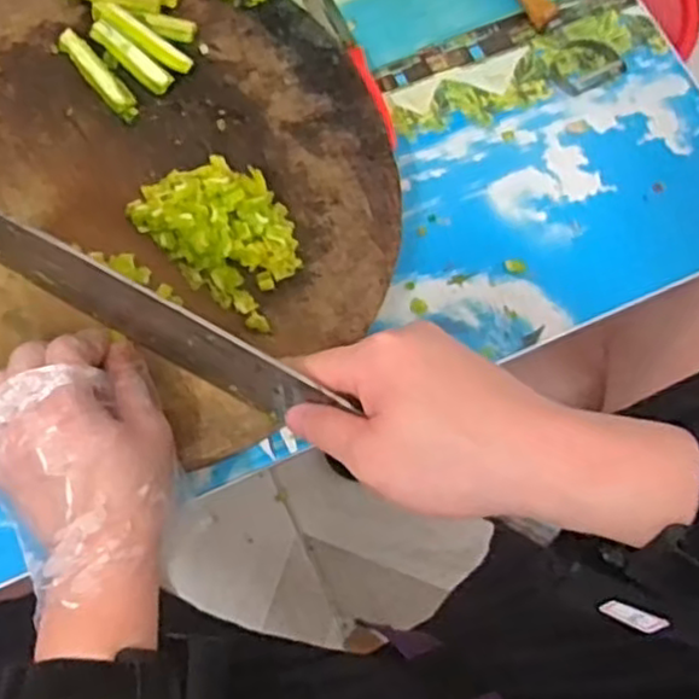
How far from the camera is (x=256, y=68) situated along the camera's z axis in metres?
0.497

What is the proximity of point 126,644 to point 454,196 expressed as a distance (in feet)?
1.177

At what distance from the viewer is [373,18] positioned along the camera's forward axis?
1.901 ft

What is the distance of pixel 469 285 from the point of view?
0.542 meters

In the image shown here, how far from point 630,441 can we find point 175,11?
37.5 centimetres

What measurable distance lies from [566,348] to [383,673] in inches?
12.94

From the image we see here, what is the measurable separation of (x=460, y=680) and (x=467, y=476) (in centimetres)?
19.2

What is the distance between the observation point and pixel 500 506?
12.31 inches

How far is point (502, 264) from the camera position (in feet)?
1.799

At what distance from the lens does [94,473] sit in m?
0.361

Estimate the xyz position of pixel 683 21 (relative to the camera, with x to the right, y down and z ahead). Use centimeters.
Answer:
(41.7, -42.4, 109.2)

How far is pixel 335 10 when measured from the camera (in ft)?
1.883

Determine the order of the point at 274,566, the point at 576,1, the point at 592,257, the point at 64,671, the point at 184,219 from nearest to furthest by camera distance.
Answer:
the point at 64,671 < the point at 184,219 < the point at 592,257 < the point at 576,1 < the point at 274,566

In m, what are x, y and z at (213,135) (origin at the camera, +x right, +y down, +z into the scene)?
(-0.087, -0.133, 0.480)

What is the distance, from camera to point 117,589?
35.3cm

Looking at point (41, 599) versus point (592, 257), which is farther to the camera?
point (592, 257)

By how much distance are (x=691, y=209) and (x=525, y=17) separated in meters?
0.180

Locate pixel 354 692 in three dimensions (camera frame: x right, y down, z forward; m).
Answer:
(-0.001, 0.190, 0.451)

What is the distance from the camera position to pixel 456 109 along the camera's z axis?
0.575 meters

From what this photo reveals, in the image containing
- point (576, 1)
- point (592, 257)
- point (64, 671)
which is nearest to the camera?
point (64, 671)

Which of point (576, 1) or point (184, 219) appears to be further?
point (576, 1)

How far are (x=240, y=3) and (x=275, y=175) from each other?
0.126m

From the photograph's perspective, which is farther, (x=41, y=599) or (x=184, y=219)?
(x=184, y=219)
